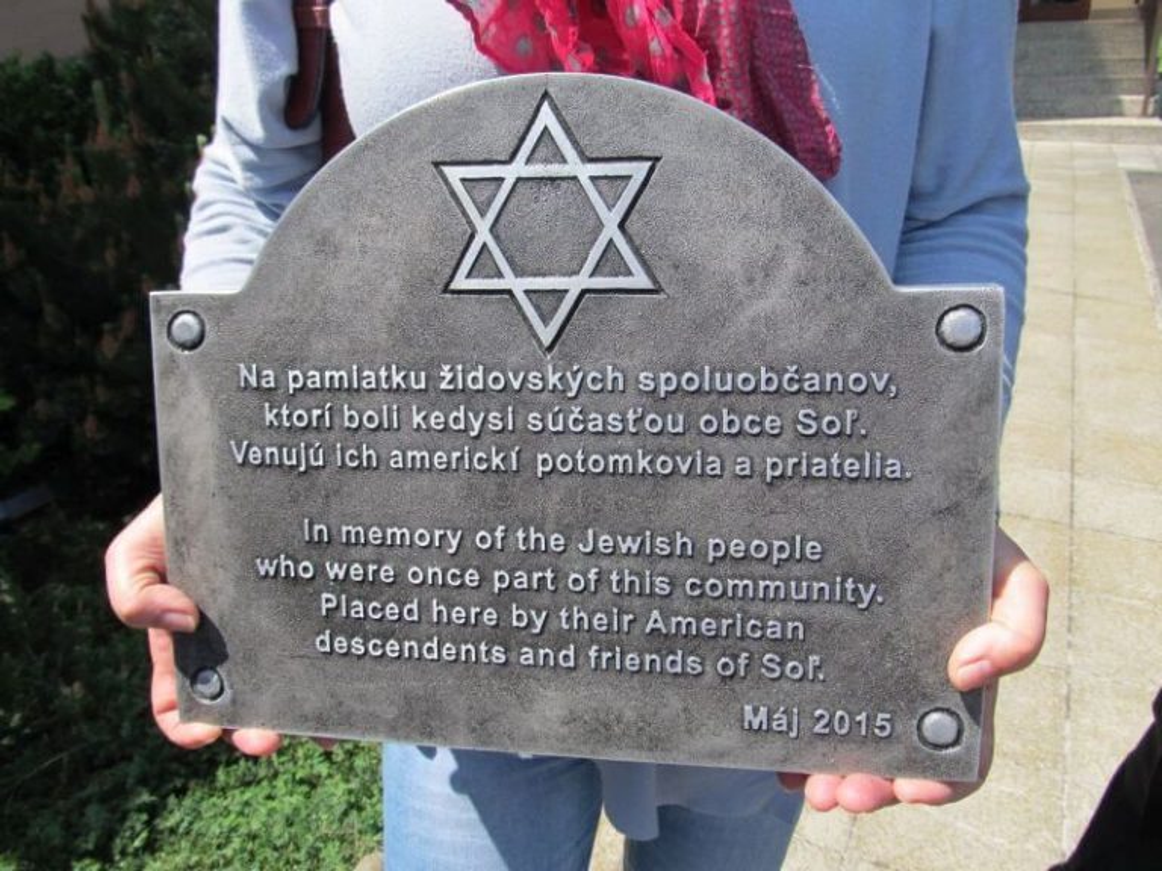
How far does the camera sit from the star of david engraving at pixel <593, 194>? 30.6 inches or so.
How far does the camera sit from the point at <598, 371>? 31.2 inches or so.
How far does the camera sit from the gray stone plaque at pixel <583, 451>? 31.6 inches or so.
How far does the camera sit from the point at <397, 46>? 32.9 inches or so.
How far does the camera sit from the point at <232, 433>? 32.7 inches or so.
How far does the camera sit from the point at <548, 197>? 30.7 inches or so.
